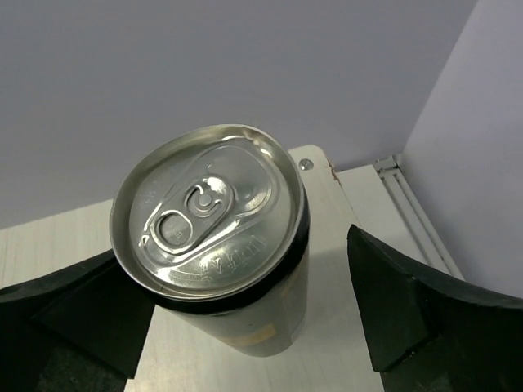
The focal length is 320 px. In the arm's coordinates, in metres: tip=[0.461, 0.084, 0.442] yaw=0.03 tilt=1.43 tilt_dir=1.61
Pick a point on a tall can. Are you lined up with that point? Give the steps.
Tall can: at (211, 220)
Going straight down, the gripper lands at: (256, 234)
Offset right in the image ≈ -0.006 m
Offset up in the image ≈ -0.023 m (measured in the arm's xy plane; from this camera angle, the point appears above the landing spot)
Image right, in the arm's axes = (cos(yaw), sin(yaw)) = (cos(0.03), sin(0.03)) = (1.000, 0.030)
Image up, in the arm's axes = (-sin(yaw), cos(yaw)) = (-0.030, 1.000)
Move = offset right × image right + offset up × image up = -0.006 × (1.000, 0.030) + (-0.023) × (-0.030, 1.000) = (-0.005, -0.023) m
Goal = tip + move = (0.461, 0.084) + (-0.005, -0.023) = (0.456, 0.061) m
Length of the move = √((-0.005)² + (-0.023)²) = 0.024 m
Lined up (within 0.02 m)? 0.024 ≥ 0.02, so no
